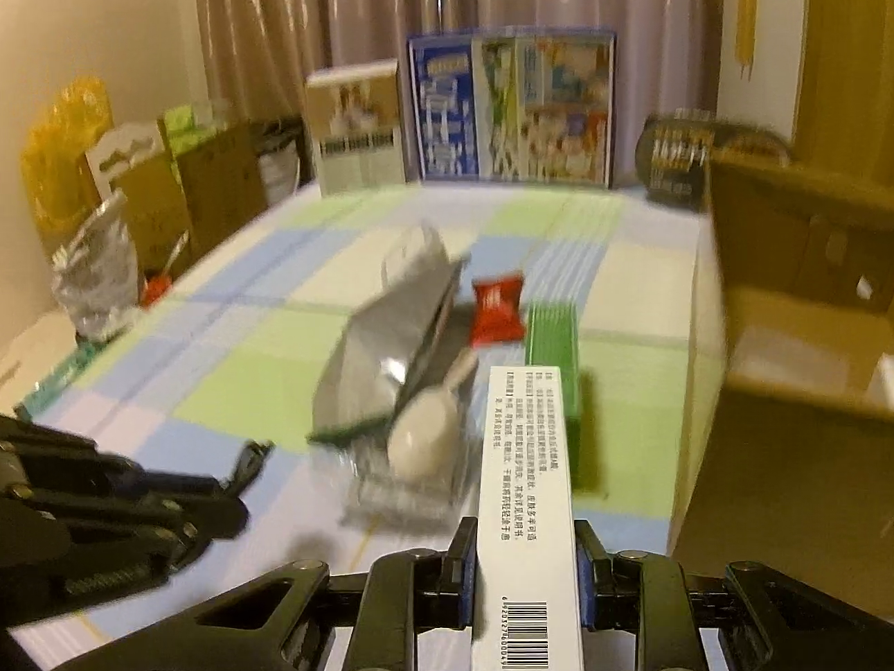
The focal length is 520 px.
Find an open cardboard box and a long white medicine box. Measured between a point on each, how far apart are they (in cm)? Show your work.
Open cardboard box: at (872, 427), depth ≈ 14.2 cm
Long white medicine box: at (529, 496), depth ≈ 13.2 cm
Gap in the image plane ≈ 11.4 cm
Depth gap = 14.2 - 13.2 = 1.0 cm
Distance = √(gap in the image plane² + depth gap²) = √(11.4² + 1.0²) = 11.4 cm
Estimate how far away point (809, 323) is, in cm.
41.5
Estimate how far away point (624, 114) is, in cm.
136.0
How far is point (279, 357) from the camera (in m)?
0.399
